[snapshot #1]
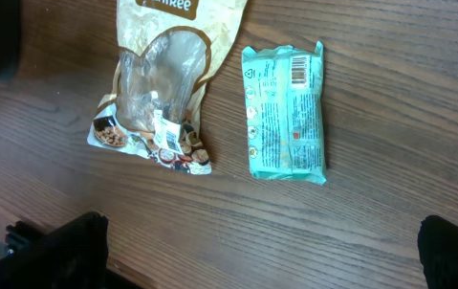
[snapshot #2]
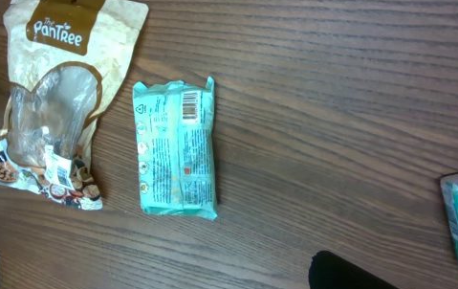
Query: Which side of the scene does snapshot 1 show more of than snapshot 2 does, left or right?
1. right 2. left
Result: 2.
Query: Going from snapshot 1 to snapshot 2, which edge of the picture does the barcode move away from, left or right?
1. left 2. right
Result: 2.
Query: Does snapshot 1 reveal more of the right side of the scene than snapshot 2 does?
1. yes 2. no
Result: 2.
